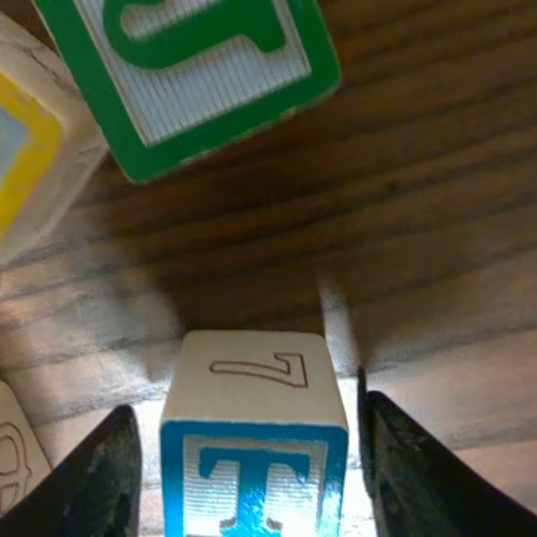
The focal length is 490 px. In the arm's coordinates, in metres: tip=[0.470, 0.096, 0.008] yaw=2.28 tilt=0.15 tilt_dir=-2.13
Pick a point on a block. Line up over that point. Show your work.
Block: at (254, 431)
Spot straight below the gripper: (237, 443)
Gap right in the picture ≈ 0.004 m
Gap up in the picture ≈ 0.015 m
Picture right, in the arm's axes = (cos(yaw), sin(yaw)) = (cos(2.28), sin(2.28)) = (-0.651, 0.759)
Picture up, in the arm's axes = (-sin(yaw), cos(yaw)) = (-0.759, -0.651)
Move = gap right × picture right + gap up × picture up = 0.004 × (-0.651, 0.759) + 0.015 × (-0.759, -0.651) = (-0.014, -0.007) m
Target = tip + move = (0.470, 0.096) + (-0.014, -0.007) = (0.456, 0.089) m
Length of the move = √((-0.014)² + (-0.007)²) = 0.016 m
Already lined up (within 0.02 m)? 0.016 < 0.02, so yes
